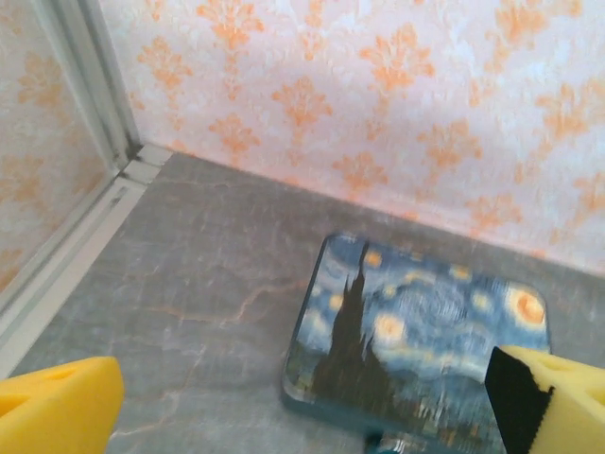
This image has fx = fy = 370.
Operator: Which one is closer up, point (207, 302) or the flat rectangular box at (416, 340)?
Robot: flat rectangular box at (416, 340)
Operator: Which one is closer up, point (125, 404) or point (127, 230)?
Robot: point (125, 404)
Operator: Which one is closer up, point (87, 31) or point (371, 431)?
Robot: point (371, 431)
